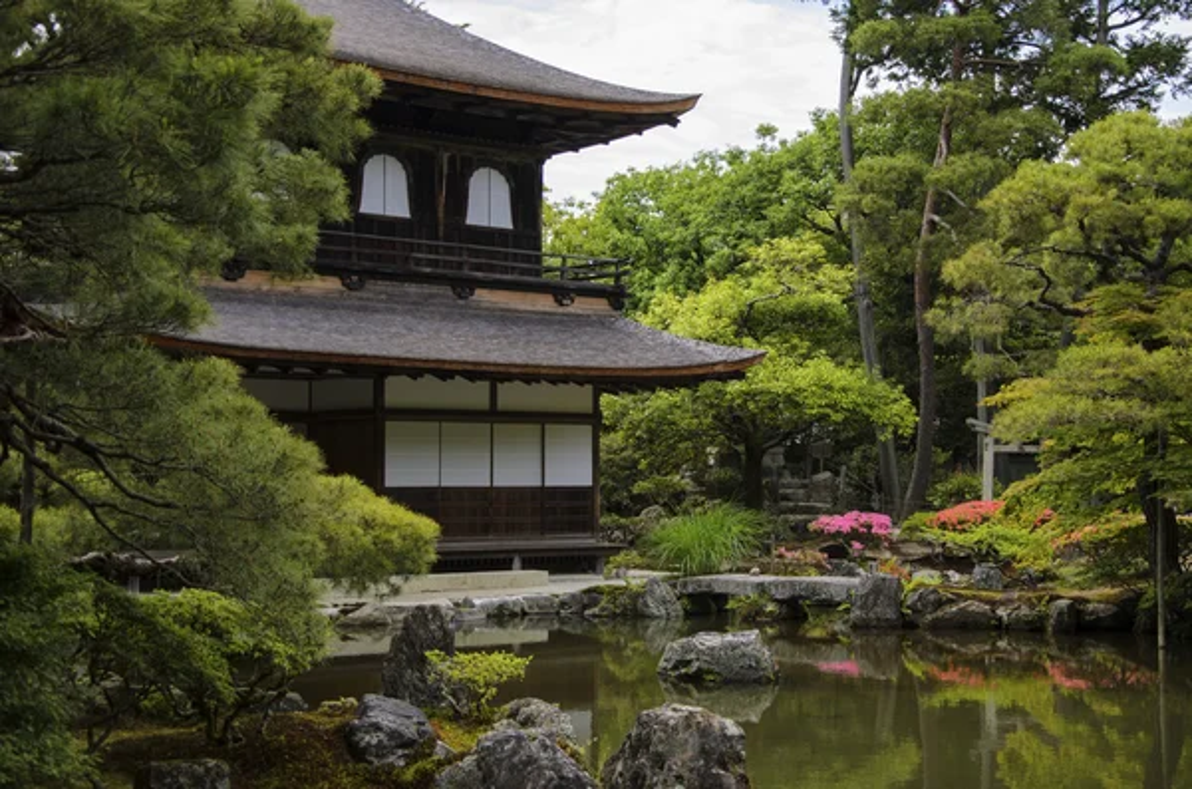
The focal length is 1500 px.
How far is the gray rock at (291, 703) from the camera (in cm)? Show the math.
Opposite edges: (268, 708), (309, 707)
True size ≈ 27.4 cm
Size in pixels = √((309 − 268)² + (708 − 707)²) = 41 px
Depth = focal length × true size ÷ size in pixels = 1500 × 27.4 ÷ 41 = 1002.4 cm
